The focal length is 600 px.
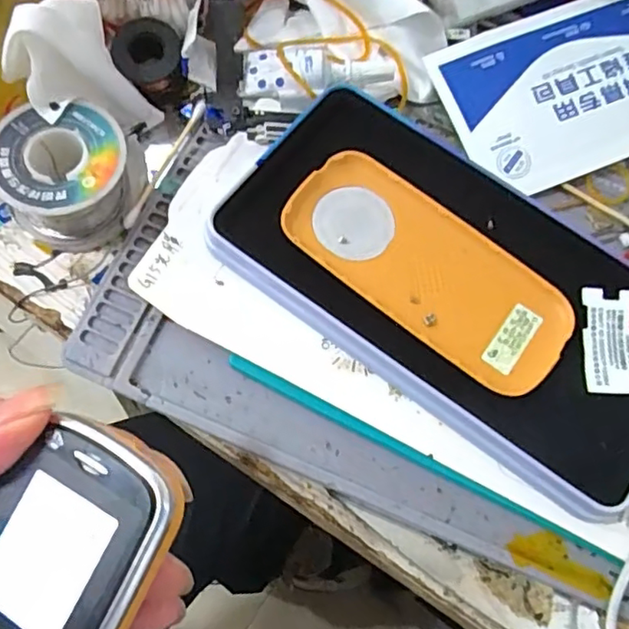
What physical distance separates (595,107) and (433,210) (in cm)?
11.1

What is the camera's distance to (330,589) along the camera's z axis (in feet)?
2.715

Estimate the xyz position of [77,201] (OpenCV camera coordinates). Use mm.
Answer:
(-91, -43, 230)

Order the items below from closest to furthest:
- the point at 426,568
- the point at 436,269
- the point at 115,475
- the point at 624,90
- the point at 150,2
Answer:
1. the point at 115,475
2. the point at 426,568
3. the point at 436,269
4. the point at 150,2
5. the point at 624,90

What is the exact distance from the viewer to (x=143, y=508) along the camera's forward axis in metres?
0.146

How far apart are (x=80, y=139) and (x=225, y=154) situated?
61 mm

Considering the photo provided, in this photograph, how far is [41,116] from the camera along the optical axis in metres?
0.242

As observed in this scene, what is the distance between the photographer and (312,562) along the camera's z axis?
0.727 meters

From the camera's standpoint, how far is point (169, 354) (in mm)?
237

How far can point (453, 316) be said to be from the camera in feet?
0.792

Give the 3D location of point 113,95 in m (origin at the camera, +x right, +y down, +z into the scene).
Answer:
(-0.086, -0.093, 0.261)

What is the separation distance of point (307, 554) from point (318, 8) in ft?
1.971

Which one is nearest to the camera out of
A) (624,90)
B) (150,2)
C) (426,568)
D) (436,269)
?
(426,568)

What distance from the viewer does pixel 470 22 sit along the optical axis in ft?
1.029

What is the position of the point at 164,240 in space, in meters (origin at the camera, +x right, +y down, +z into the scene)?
(-0.061, -0.030, 0.245)

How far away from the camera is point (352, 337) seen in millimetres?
228

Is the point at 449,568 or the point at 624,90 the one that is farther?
the point at 624,90

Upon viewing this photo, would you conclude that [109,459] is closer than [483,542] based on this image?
Yes

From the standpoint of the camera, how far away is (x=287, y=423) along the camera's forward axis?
0.753ft

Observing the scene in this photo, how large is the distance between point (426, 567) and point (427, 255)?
121 mm

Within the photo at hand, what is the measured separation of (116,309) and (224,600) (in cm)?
72.7

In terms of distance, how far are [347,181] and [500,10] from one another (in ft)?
0.451

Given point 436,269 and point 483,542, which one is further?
point 436,269
